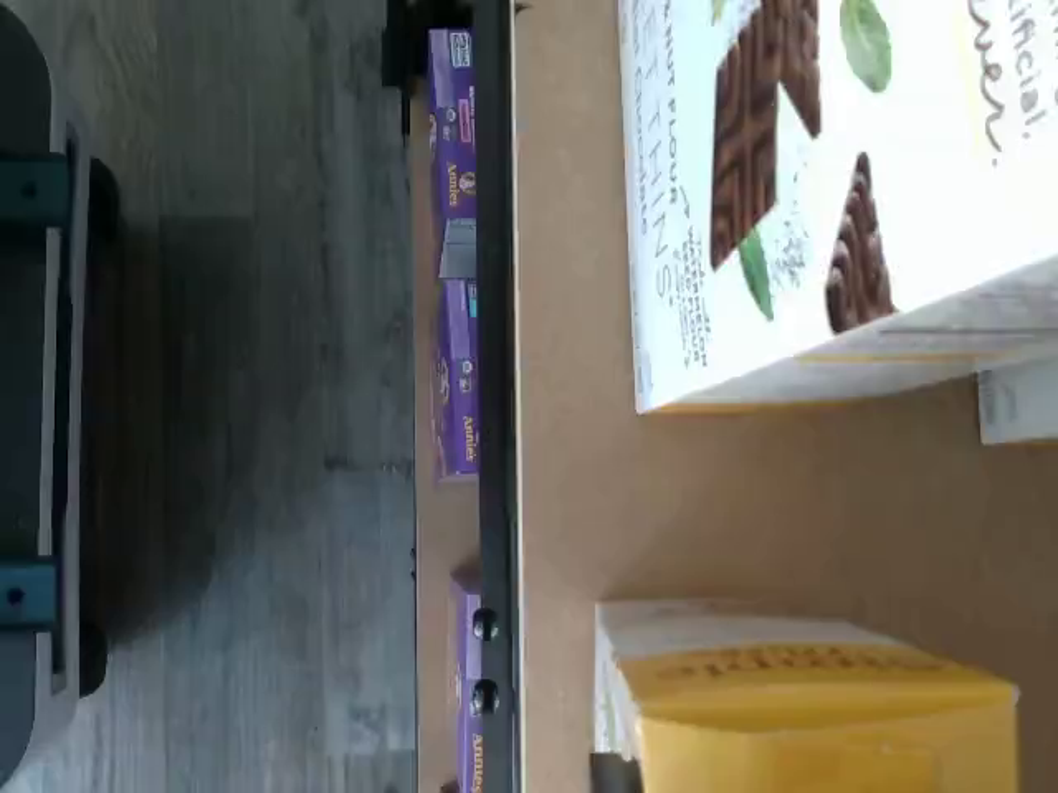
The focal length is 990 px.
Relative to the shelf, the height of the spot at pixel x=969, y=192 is 14.8cm.
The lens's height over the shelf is 24.7cm.
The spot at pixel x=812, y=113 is 11.5cm above the shelf.
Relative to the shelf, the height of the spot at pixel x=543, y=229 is 0.0cm.
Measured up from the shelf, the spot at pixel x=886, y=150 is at 13.3cm.
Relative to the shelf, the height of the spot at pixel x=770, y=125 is 10.0cm.
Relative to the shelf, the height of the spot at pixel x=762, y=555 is 0.0cm.
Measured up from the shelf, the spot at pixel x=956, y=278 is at 14.4cm.
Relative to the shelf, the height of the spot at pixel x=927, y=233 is 14.0cm.
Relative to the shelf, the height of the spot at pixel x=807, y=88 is 11.4cm.
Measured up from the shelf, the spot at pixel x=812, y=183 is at 11.3cm.
